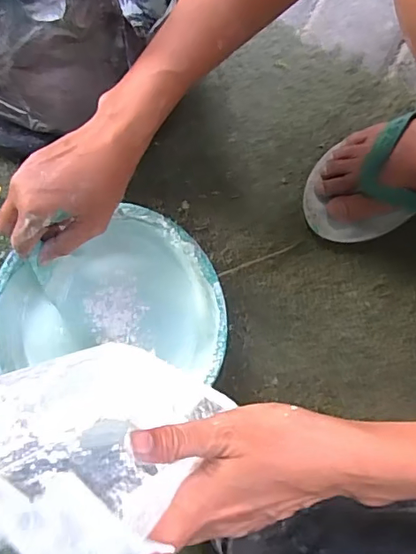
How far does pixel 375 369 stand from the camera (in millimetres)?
502

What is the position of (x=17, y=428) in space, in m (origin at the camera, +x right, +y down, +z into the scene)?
(-0.116, 0.091, 0.306)

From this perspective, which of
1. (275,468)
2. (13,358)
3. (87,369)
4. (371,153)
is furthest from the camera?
(371,153)

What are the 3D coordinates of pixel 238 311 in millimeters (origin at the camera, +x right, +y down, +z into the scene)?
(29, 32, 497)

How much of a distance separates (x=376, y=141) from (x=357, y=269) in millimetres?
127

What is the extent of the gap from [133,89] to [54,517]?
259 millimetres

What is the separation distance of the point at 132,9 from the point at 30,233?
28.5 centimetres

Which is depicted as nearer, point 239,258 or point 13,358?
point 13,358

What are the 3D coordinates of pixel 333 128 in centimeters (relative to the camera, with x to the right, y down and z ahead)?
(13.1, -15.8, 52.8)

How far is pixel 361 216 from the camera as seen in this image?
50.2 cm

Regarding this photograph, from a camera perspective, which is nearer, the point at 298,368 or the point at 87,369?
the point at 87,369

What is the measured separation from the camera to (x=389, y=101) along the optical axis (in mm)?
539

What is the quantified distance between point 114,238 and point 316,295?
0.206 metres

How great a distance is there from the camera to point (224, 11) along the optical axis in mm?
322

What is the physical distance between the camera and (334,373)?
0.496 meters

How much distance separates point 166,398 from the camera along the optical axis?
360 mm

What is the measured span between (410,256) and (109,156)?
1.087 feet

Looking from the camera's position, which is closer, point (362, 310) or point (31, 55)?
point (31, 55)

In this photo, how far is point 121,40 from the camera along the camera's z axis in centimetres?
34.9

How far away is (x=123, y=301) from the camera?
1.501 feet

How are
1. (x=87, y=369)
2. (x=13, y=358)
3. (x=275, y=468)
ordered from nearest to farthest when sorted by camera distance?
1. (x=275, y=468)
2. (x=87, y=369)
3. (x=13, y=358)

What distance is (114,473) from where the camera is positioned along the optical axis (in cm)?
30.1

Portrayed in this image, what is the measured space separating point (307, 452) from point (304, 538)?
0.375 ft
